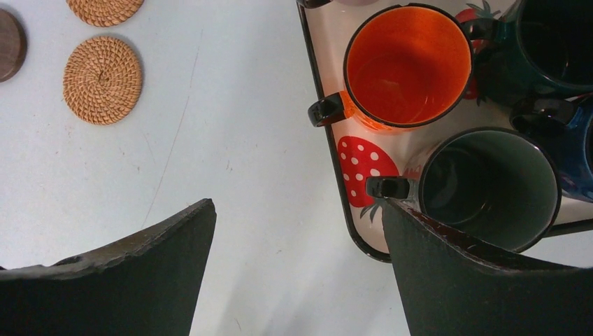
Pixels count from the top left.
> how much left or right till im lined up with the tan coaster @ (101, 71)
In centimeters, please. Round it.
left by 23 centimetres
> Which way is the dark green cup @ (546, 22), left or right of the gripper jaws?
right
> How big is the gap between the gripper tips and the orange cup @ (408, 59) (centimeters)? Round it.
20 centimetres
> Along the approach axis, how far is the tan coaster @ (101, 71) ahead of the jaws (centimeters)? Round it.
22 centimetres
